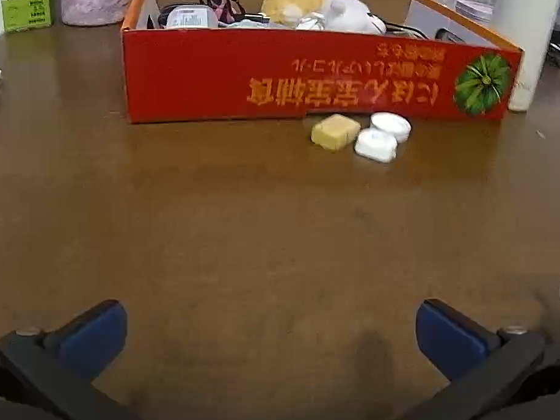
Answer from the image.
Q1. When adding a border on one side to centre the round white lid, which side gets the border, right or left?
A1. right

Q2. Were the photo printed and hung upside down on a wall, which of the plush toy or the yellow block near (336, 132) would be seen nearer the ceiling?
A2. the yellow block

